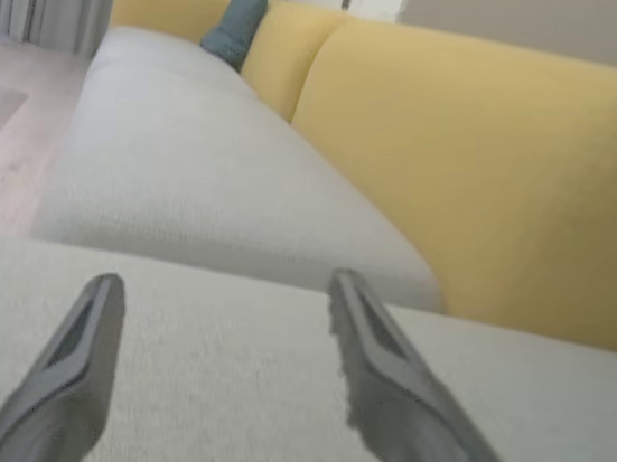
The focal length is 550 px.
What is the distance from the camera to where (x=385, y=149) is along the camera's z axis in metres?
1.150

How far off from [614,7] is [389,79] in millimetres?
430

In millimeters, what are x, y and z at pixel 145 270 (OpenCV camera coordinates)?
(-141, 34, 458)

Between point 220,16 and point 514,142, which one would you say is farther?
point 220,16

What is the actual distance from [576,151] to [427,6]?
1217 mm

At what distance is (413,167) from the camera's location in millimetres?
1040

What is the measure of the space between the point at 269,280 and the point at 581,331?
448mm

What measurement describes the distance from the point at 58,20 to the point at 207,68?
6.456 ft

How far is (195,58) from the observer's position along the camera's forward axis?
2.110m

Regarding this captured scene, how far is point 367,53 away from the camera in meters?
1.353

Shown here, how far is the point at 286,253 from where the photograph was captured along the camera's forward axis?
0.702 meters

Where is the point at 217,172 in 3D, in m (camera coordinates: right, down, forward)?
(-0.133, -0.086, 0.792)

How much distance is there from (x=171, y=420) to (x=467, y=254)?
642 mm

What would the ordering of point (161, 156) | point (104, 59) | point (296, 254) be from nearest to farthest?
1. point (296, 254)
2. point (161, 156)
3. point (104, 59)

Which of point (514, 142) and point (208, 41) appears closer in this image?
point (514, 142)

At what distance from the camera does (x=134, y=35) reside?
2.305 metres

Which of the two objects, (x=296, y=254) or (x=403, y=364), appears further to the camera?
(x=296, y=254)

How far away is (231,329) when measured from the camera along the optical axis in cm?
40.2

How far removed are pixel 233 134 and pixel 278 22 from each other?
1219mm

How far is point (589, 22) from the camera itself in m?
1.175

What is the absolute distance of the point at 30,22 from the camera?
325.9cm

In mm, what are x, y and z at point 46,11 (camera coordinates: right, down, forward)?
(-1651, -1400, 3264)

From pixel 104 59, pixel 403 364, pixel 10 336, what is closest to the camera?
pixel 403 364
